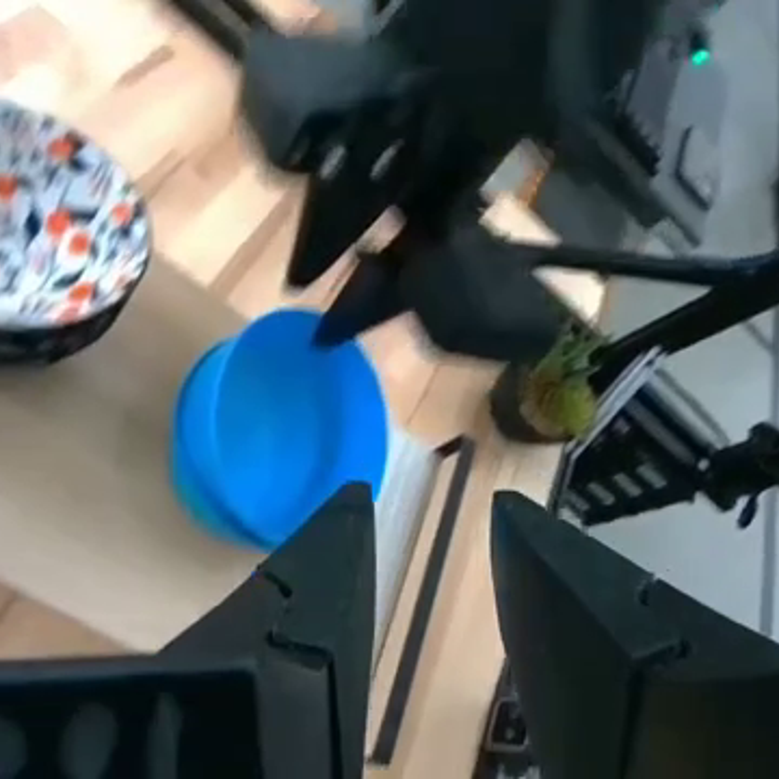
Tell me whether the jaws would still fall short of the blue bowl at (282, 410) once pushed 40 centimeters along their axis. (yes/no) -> No
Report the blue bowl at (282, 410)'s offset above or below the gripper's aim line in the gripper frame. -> 8.3 centimeters down
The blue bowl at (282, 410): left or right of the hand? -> Left
